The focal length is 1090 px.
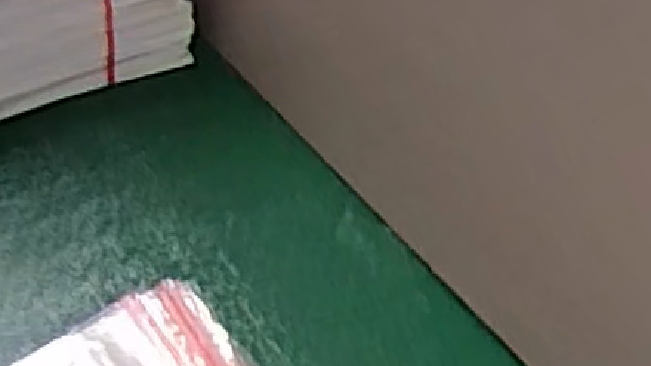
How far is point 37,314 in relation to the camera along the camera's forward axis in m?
0.80

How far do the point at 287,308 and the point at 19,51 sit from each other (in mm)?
324

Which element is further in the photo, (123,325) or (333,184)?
(333,184)

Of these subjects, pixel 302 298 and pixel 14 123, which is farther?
pixel 14 123

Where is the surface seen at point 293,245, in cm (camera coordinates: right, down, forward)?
(-2.6, 5.1, 89.6)

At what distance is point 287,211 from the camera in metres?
0.92

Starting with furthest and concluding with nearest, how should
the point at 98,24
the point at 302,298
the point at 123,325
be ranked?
the point at 98,24
the point at 302,298
the point at 123,325

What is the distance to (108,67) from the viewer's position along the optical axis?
0.98m

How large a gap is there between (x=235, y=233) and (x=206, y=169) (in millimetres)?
100

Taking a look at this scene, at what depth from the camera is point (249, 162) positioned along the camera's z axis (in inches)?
38.55

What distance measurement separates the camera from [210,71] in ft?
3.40

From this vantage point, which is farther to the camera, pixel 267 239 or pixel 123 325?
pixel 267 239

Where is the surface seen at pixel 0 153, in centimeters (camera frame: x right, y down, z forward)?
(-28.0, -2.5, 93.7)

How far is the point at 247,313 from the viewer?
82.8cm

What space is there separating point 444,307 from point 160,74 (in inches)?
14.44

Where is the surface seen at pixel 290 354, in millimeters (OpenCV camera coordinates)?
(-26, 127, 808)

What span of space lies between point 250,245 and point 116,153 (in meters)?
0.17

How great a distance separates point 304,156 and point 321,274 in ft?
0.50

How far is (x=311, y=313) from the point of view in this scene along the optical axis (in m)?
0.84

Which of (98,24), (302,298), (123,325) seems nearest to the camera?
(123,325)

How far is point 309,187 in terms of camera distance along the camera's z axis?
0.95 meters

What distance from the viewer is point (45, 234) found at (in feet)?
2.85

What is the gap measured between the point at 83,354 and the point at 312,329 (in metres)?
0.19
